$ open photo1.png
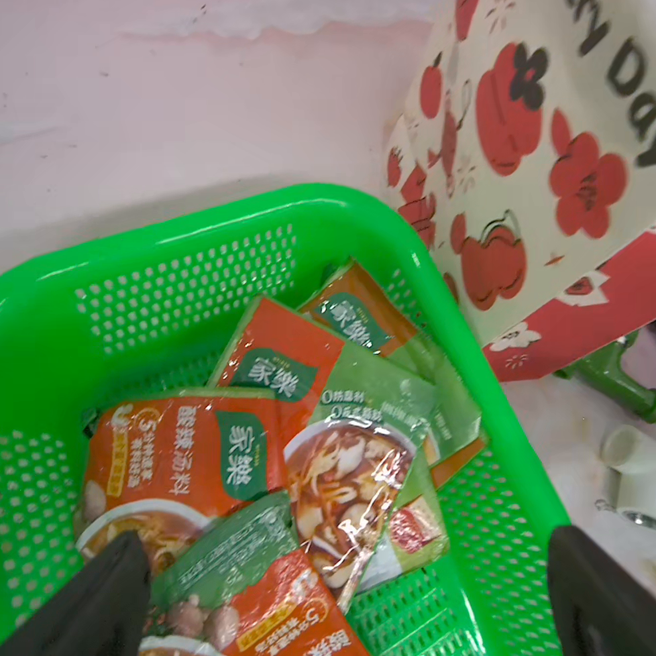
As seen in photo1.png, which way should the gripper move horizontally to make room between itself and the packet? Right
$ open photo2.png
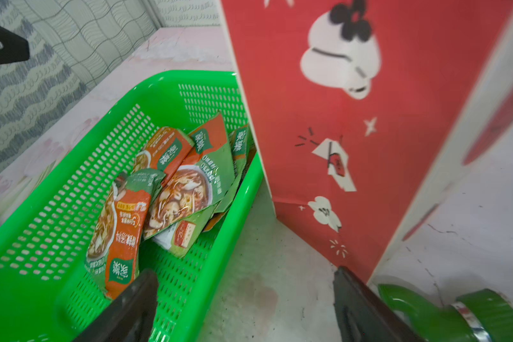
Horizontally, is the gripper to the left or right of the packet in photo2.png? Right
